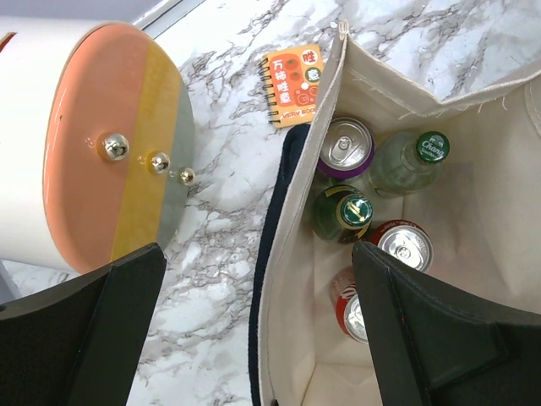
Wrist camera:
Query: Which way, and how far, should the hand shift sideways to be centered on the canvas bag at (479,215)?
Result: Right 19.0 centimetres
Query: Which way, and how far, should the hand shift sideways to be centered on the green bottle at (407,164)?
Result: Right 13.0 centimetres
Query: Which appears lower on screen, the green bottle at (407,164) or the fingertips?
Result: The fingertips
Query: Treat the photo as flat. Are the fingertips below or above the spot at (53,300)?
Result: Above
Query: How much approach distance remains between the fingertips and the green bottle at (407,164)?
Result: 14.0 centimetres
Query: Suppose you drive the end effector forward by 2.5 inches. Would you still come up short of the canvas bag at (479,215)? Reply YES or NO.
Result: YES
